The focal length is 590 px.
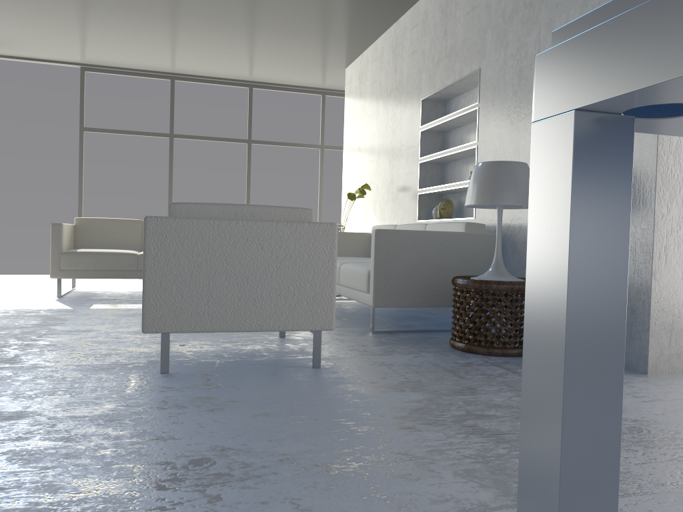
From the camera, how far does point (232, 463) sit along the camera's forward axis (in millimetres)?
1373

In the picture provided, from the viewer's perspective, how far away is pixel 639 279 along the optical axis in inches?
99.2

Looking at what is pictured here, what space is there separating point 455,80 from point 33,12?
12.8 feet

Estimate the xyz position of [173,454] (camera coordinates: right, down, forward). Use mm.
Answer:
(-404, 476, 1420)

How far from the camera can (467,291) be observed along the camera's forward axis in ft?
9.37

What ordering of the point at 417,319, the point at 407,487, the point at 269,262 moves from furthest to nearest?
the point at 417,319 > the point at 269,262 > the point at 407,487

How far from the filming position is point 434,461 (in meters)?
1.42

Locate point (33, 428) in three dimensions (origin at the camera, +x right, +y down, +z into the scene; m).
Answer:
(-0.82, 0.46, 1.58)

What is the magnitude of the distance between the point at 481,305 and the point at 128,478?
2.26m

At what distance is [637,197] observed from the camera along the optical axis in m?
2.54

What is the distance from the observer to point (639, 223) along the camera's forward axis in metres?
2.53

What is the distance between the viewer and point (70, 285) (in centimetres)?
581

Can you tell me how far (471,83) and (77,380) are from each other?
329 cm

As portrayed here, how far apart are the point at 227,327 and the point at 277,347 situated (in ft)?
1.99

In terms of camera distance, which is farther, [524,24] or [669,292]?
[524,24]

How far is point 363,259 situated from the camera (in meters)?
4.59

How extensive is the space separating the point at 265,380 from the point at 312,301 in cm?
37

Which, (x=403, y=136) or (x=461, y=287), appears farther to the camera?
(x=403, y=136)

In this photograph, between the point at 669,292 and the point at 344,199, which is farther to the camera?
the point at 344,199

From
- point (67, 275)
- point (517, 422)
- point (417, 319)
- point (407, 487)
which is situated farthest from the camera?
point (67, 275)

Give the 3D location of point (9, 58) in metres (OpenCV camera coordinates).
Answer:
(-3.78, -2.25, 6.73)

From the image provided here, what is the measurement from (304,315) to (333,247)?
30 centimetres

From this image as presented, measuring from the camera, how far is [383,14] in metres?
5.16
